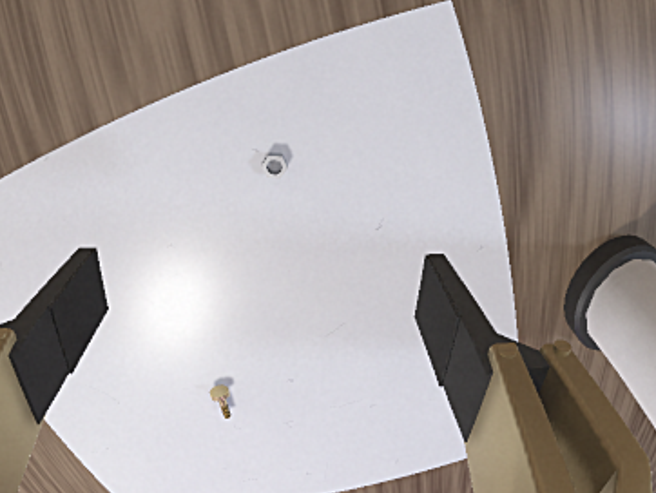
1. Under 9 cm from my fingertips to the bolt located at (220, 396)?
no
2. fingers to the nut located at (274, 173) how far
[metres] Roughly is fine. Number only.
0.12
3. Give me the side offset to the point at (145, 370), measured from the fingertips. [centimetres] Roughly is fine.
left 10
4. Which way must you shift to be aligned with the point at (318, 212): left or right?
right
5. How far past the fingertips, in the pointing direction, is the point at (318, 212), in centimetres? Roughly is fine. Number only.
13
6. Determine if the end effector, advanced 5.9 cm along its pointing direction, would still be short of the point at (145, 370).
yes
